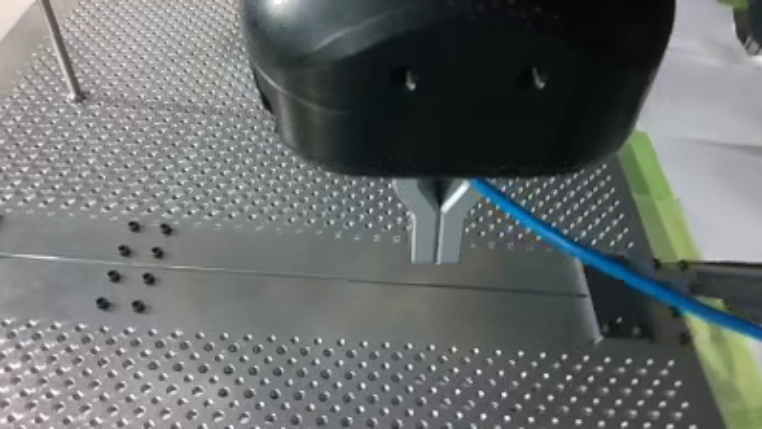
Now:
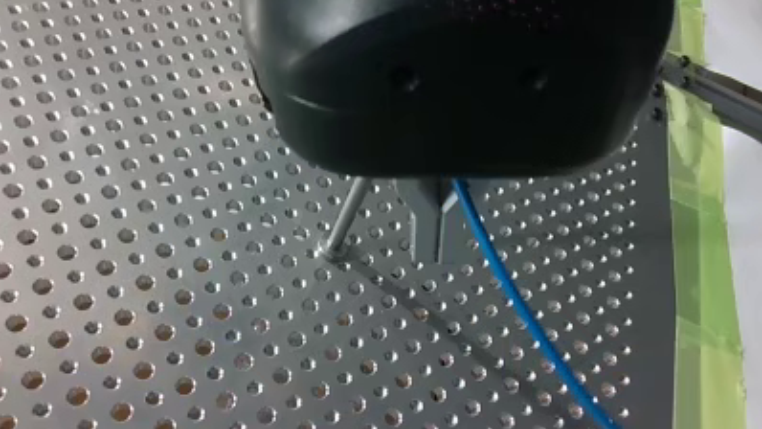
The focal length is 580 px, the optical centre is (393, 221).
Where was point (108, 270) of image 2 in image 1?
out of view
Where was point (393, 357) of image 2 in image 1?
out of view
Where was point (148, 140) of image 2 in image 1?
out of view
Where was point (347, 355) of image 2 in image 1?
out of view
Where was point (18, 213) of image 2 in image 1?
out of view
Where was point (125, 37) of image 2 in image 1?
out of view
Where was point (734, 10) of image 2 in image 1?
[699, 181]
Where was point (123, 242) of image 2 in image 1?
out of view
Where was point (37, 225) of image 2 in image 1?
out of view
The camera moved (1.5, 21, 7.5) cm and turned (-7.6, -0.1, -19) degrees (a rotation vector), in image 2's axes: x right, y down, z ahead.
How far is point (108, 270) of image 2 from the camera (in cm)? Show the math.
Match in image 1: out of view, so can't triangulate
Depth ≈ 29.6 cm
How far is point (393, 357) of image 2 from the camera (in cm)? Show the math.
Match in image 1: out of view, so can't triangulate
Depth ≈ 31.4 cm
